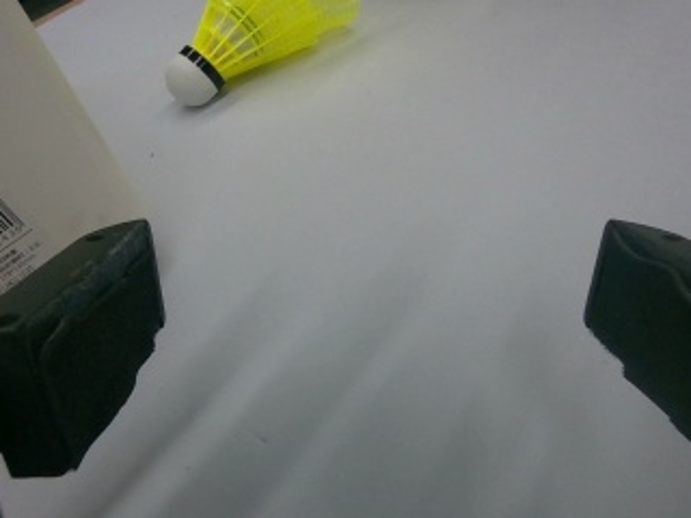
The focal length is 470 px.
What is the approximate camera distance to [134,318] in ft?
0.29

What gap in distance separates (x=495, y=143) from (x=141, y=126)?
0.600 feet

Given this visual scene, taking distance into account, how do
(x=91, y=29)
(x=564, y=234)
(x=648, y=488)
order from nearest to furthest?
1. (x=648, y=488)
2. (x=564, y=234)
3. (x=91, y=29)

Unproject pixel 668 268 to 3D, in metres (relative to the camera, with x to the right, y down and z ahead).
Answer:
(0.051, 0.002, 0.074)

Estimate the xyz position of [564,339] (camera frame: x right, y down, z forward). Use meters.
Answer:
(0.061, 0.023, 0.131)

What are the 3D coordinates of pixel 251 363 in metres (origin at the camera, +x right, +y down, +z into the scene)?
(-0.029, 0.032, 0.144)

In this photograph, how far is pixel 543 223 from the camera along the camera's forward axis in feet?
0.53

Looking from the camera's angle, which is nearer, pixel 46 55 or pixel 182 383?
pixel 46 55

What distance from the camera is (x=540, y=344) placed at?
132 mm

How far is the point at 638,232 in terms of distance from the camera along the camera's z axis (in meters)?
0.08

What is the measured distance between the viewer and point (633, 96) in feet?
0.64

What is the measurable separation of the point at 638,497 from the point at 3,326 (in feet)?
0.42

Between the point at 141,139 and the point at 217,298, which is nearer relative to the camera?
the point at 217,298

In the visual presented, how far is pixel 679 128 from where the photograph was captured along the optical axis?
0.587 ft

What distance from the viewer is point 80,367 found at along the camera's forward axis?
7.1 cm

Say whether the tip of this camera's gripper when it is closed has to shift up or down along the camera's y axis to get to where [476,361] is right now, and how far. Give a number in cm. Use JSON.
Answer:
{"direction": "down", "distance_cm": 3.3}

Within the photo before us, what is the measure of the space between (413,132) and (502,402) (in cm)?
12.5

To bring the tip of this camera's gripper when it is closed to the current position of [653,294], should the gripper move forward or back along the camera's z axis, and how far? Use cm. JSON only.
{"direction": "back", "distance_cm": 3.1}

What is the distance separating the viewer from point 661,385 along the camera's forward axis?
0.251ft

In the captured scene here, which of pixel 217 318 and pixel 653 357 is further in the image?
pixel 217 318

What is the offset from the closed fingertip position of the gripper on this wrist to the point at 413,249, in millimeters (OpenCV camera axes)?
(20, 1, 55)

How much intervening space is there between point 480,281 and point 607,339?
6.2cm

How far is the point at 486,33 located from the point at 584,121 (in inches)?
3.59

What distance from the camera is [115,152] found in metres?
0.24

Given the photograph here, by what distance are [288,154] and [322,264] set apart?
0.229ft

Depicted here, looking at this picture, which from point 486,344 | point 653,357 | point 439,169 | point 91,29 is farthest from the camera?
point 91,29

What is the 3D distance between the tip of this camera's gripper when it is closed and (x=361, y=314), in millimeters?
46
